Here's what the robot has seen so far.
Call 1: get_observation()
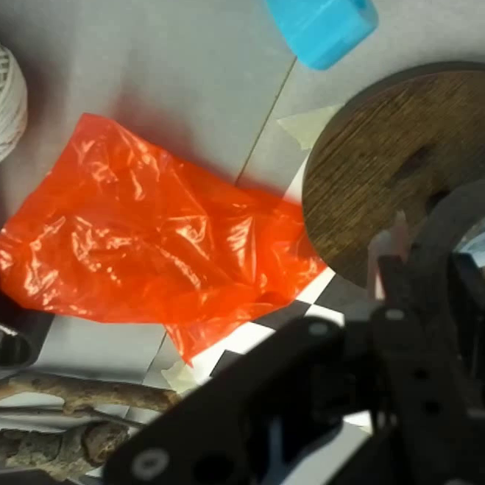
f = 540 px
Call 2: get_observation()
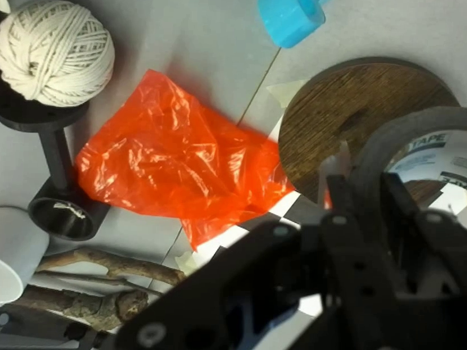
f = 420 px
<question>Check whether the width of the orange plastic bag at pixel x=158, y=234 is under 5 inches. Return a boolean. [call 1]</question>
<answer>false</answer>
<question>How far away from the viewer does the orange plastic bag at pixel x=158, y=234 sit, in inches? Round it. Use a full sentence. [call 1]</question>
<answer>The orange plastic bag at pixel x=158, y=234 sits 13 inches from the camera.</answer>
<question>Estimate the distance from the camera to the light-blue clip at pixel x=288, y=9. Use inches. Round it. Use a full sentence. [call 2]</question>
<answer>The depth of the light-blue clip at pixel x=288, y=9 is 8 inches.</answer>
